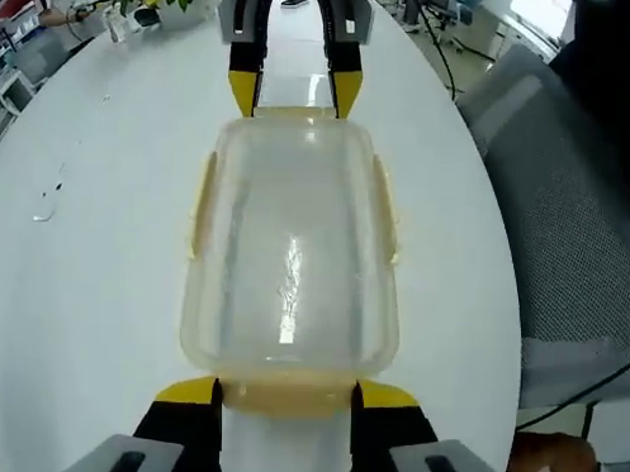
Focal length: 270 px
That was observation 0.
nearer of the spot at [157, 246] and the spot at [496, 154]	The spot at [157, 246].
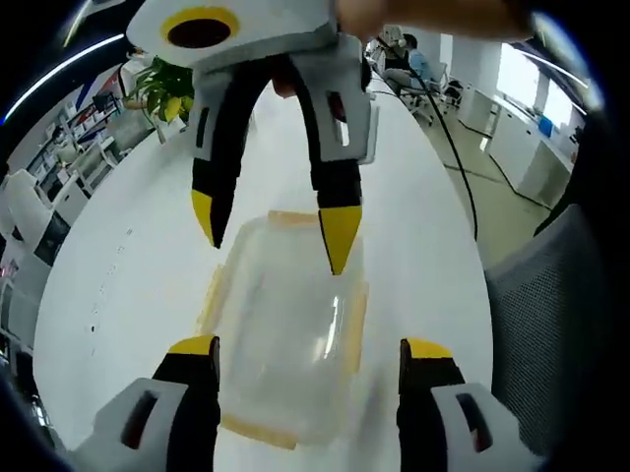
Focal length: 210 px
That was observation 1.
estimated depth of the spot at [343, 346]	180mm.
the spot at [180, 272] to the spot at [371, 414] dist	279mm.
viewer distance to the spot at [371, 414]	138mm.
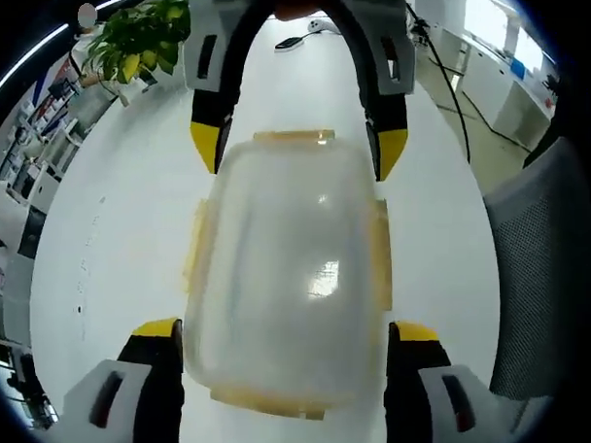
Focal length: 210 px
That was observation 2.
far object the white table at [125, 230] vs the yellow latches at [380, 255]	The white table.
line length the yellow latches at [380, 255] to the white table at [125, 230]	316mm.
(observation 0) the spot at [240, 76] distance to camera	158mm.
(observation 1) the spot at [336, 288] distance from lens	217mm.
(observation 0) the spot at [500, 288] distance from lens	225mm.
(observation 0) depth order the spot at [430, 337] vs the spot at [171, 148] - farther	The spot at [171, 148].
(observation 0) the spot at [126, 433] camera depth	141mm.
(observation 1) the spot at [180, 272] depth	239mm.
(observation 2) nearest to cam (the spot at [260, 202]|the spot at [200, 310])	The spot at [200, 310].
